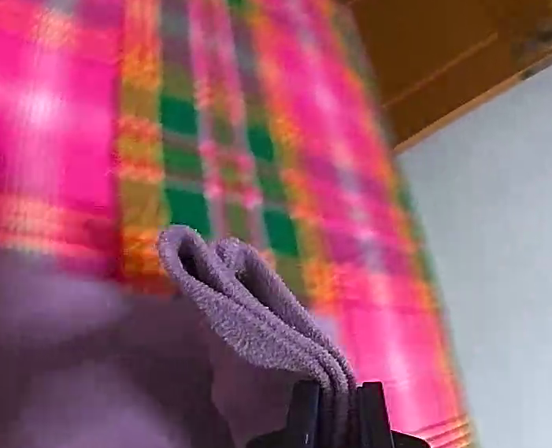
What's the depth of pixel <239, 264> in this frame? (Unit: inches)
5.2
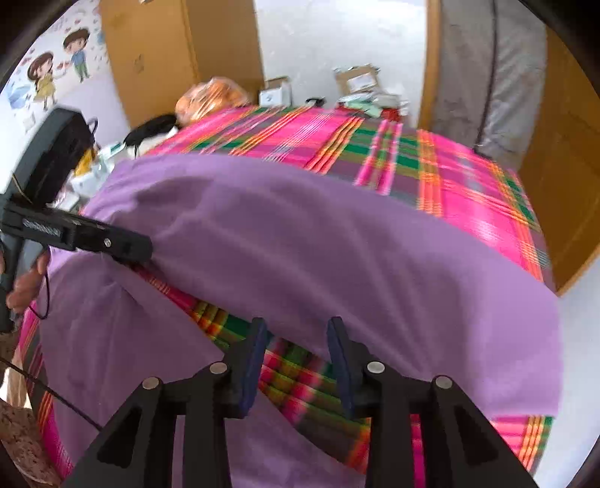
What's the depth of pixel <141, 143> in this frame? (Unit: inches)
24.8
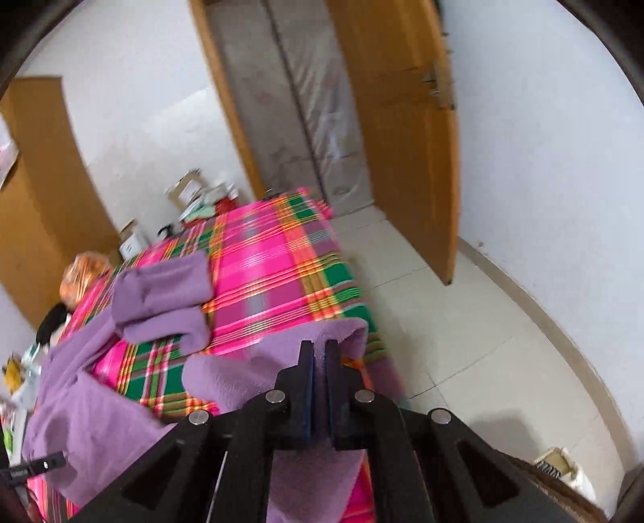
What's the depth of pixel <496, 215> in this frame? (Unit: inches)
35.9
